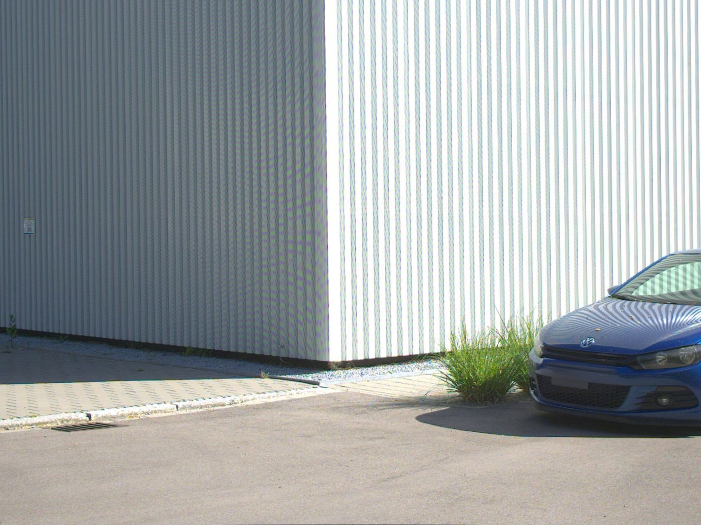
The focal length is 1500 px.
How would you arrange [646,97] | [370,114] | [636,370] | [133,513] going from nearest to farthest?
[133,513] → [636,370] → [370,114] → [646,97]

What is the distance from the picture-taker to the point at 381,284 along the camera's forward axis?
15.1m

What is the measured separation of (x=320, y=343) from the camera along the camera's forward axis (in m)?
15.0

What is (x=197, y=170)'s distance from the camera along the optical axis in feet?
54.4

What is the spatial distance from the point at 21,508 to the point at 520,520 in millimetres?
2746

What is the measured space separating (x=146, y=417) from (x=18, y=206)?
831cm

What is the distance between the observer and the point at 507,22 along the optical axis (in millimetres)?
16146

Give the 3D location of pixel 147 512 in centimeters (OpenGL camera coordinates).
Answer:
(-109, -133, -803)

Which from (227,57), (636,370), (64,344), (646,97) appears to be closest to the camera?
(636,370)

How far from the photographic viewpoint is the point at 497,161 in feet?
52.8

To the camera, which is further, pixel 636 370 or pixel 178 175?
pixel 178 175

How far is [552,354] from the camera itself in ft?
38.2

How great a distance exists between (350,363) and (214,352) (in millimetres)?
2218

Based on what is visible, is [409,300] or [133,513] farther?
[409,300]

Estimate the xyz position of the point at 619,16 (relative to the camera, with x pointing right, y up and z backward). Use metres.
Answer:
(3.11, 2.83, -17.37)

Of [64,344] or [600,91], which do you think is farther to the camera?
[64,344]

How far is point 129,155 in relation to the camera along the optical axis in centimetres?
1776

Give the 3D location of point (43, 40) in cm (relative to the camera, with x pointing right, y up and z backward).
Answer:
(-397, 285, -1938)

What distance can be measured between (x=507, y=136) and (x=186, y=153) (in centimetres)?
361

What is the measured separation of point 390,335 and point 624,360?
4.40m

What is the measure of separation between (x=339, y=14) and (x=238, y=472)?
6371mm

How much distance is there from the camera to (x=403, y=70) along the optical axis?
1524cm

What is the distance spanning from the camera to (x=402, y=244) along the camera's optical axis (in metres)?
15.3
